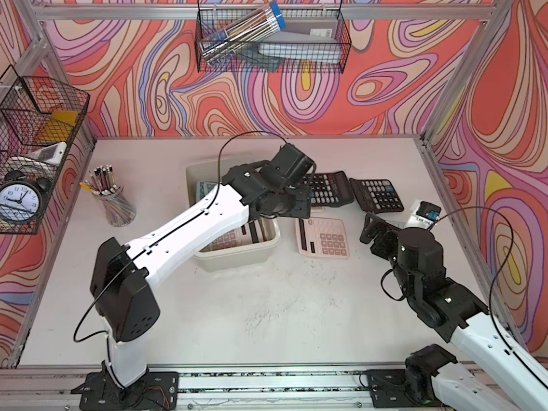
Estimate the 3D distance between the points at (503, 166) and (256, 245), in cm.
66.5
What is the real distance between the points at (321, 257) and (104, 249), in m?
0.62
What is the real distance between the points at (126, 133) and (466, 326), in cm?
110.4
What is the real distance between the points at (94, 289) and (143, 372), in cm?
24.7
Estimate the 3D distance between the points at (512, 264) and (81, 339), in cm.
97.7
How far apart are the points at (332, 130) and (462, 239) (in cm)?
52.3
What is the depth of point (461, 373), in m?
0.62
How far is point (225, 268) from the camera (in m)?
0.93
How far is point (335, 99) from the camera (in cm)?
115.7
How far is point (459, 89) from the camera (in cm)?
108.4
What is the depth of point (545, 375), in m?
0.47
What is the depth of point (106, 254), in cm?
46.4
